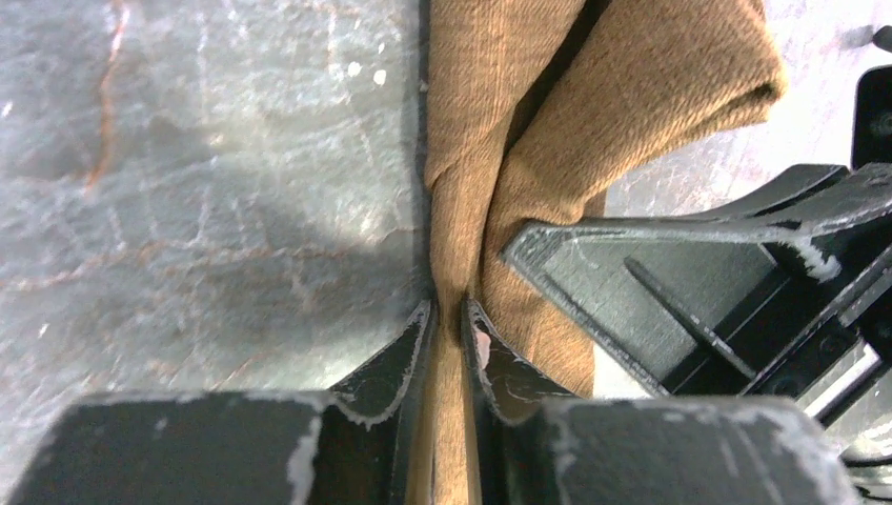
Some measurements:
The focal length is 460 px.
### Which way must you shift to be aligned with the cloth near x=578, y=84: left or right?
right

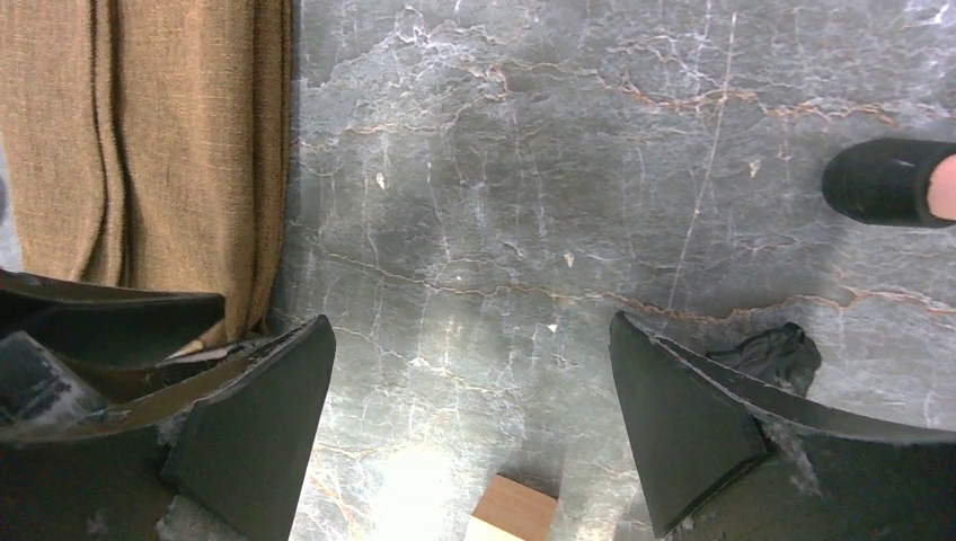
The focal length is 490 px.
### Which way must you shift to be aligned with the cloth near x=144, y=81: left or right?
left

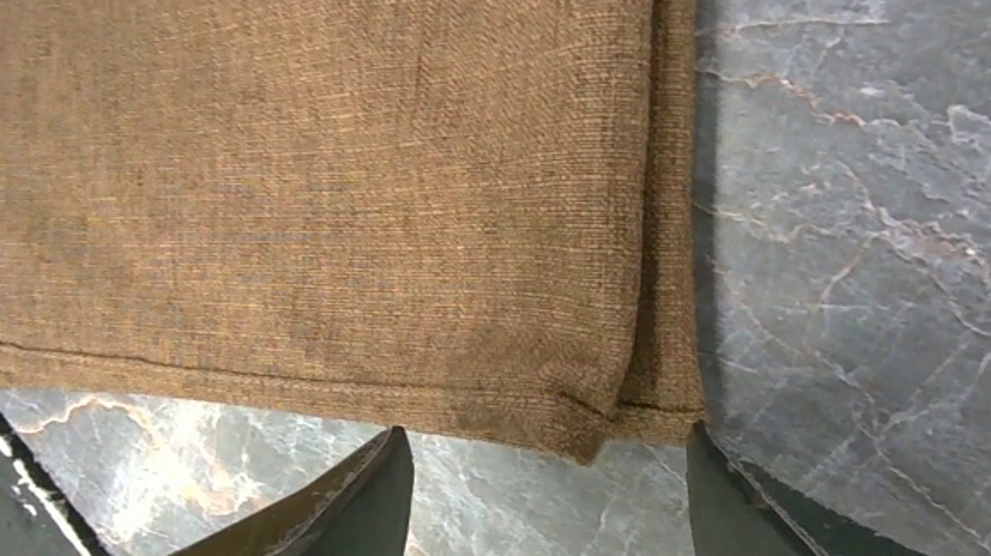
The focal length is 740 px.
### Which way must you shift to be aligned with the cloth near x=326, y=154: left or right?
left

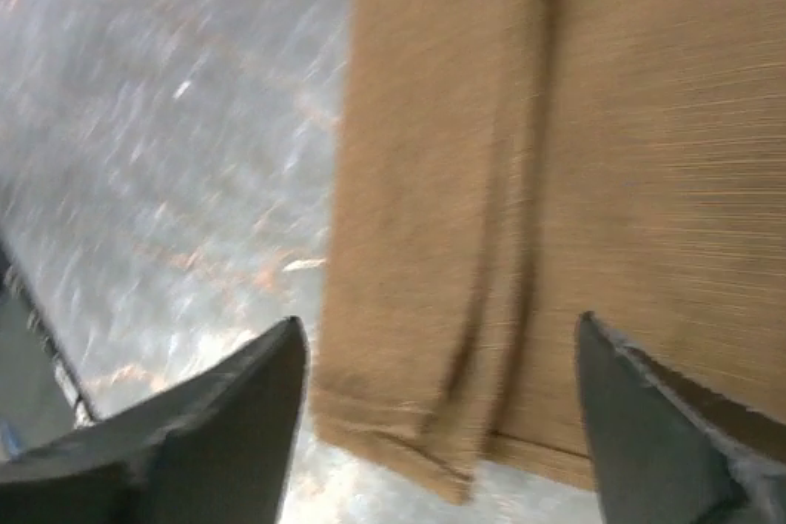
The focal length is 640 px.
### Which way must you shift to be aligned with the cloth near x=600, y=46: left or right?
right

